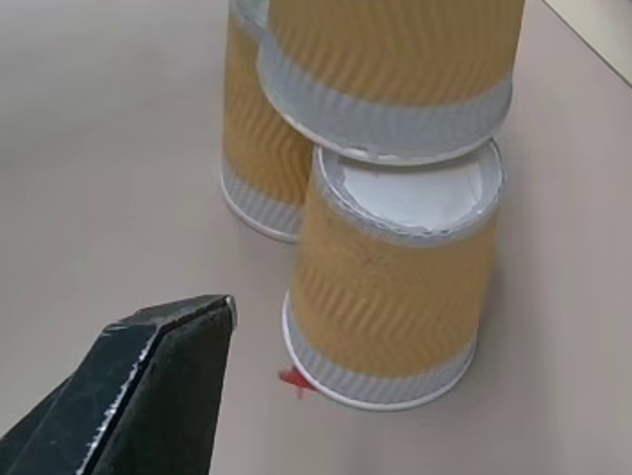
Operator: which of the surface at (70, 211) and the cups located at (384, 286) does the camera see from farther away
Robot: The surface at (70, 211).
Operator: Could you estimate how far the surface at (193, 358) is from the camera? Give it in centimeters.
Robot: Approximately 8.5 centimeters.
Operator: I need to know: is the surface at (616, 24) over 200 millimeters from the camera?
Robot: Yes.
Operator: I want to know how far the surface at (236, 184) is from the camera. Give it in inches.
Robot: Approximately 10.7 inches.
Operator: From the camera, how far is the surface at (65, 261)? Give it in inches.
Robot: Approximately 10.4 inches.
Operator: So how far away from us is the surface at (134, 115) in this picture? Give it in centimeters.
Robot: Approximately 31.4 centimeters.
